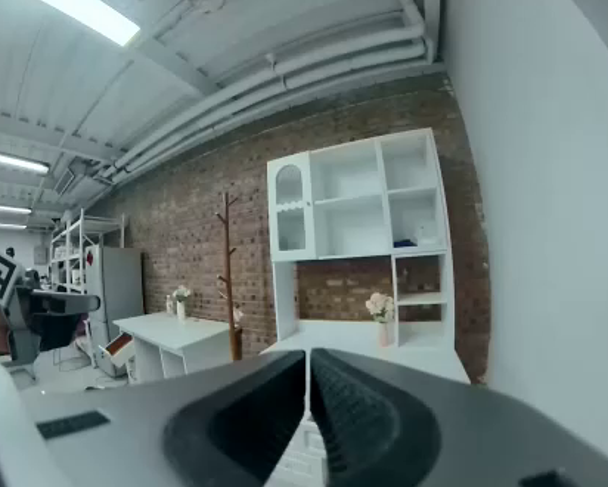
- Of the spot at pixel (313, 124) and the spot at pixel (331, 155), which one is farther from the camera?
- The spot at pixel (313, 124).
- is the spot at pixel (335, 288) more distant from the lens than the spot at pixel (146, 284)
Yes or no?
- No.
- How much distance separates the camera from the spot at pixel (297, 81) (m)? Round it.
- 1.4 meters.
